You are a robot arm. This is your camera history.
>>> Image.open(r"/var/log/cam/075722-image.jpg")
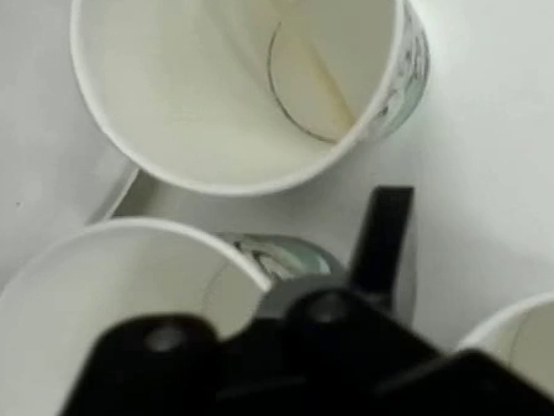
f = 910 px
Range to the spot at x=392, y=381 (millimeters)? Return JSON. {"estimate_mm": 96}
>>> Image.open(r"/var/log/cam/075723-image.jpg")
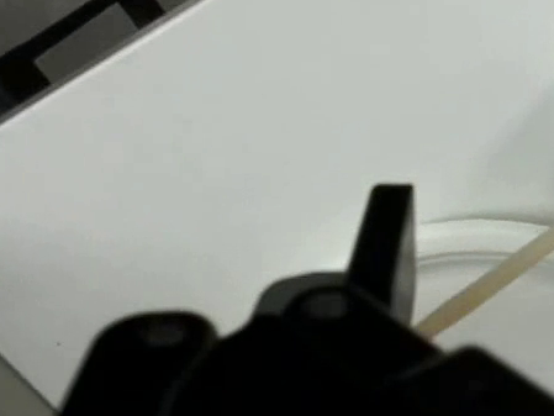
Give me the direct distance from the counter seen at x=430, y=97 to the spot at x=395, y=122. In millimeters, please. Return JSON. {"estimate_mm": 17}
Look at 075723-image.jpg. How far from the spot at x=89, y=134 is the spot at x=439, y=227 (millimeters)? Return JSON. {"estimate_mm": 143}
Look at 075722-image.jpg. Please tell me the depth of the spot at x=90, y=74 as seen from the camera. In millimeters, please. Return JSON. {"estimate_mm": 247}
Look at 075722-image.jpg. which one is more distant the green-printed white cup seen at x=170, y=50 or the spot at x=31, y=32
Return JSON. {"estimate": "spot at x=31, y=32"}
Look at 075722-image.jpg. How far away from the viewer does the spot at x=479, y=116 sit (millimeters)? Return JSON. {"estimate_mm": 324}
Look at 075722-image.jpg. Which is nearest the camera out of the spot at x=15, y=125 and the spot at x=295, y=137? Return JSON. {"estimate": "spot at x=295, y=137"}
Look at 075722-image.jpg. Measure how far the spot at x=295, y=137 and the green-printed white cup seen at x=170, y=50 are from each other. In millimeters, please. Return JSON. {"estimate_mm": 67}
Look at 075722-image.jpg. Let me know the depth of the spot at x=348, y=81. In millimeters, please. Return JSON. {"estimate_mm": 333}
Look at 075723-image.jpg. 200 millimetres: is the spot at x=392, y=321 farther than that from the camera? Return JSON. {"estimate": false}
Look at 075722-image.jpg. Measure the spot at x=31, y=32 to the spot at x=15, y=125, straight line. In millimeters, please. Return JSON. {"estimate_mm": 37}
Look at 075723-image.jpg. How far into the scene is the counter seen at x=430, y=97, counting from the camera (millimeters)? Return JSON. {"estimate_mm": 350}
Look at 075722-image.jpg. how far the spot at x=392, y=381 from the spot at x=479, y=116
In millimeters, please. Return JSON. {"estimate_mm": 241}
